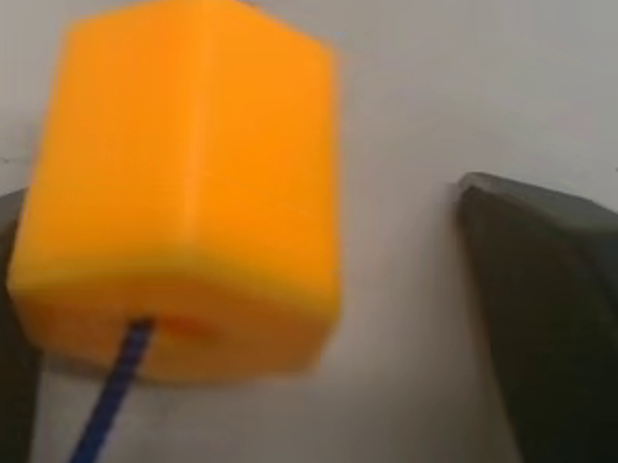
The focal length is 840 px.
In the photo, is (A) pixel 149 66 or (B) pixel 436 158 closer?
(A) pixel 149 66

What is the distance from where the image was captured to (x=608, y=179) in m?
0.104

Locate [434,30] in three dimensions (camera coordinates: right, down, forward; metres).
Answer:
(0.016, -0.026, 0.108)

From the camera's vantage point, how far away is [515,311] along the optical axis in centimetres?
8.7

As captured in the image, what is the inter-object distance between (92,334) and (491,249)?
4.1cm

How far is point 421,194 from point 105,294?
0.146 feet

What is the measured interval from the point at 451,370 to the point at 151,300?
0.038m

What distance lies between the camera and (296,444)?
91 mm

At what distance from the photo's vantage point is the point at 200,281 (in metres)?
0.070

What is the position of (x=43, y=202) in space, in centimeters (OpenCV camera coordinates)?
(-2.4, -0.2, 7.3)

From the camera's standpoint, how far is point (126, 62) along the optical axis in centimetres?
7.6

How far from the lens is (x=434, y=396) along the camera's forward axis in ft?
0.309

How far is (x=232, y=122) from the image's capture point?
0.074 m

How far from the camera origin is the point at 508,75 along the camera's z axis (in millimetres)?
107

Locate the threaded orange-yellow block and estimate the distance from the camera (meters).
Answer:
(179, 183), 0.071 meters

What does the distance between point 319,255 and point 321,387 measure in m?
0.023

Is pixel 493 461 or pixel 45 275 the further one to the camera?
pixel 493 461
